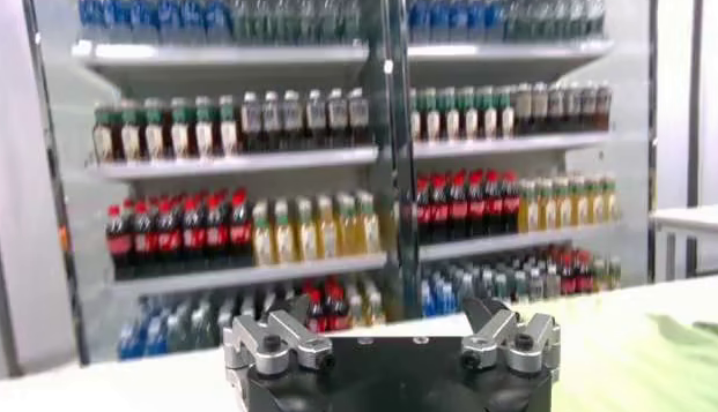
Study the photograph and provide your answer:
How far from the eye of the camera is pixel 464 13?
4.430ft

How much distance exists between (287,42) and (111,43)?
1.701 feet

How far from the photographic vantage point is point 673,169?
2157 millimetres

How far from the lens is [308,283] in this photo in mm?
1417

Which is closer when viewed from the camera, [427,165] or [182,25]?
[182,25]

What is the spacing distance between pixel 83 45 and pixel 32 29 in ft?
0.451

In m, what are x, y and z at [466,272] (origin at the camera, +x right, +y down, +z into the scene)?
(0.425, 0.265, 1.500)

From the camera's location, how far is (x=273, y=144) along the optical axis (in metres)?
1.253

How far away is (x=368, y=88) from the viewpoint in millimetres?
1322

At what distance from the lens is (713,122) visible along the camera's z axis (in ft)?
7.288

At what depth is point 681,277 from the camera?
227.9cm

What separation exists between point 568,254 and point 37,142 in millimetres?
2259

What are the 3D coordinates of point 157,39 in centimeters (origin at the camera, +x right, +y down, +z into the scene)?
(-61.3, -50.6, 116.4)

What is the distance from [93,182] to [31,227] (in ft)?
2.591

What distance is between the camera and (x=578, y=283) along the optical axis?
4.797 feet

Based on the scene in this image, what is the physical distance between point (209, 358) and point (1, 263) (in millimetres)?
1725

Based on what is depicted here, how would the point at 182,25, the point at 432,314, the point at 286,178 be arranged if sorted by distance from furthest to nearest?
1. the point at 286,178
2. the point at 432,314
3. the point at 182,25

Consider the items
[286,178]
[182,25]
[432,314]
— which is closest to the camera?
[182,25]

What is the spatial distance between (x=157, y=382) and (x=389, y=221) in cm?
87.9

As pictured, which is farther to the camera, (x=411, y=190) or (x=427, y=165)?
(x=427, y=165)

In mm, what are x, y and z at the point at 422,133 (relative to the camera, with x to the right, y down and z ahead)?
(226, -258, 1358)

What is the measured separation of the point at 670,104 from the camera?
6.892 ft
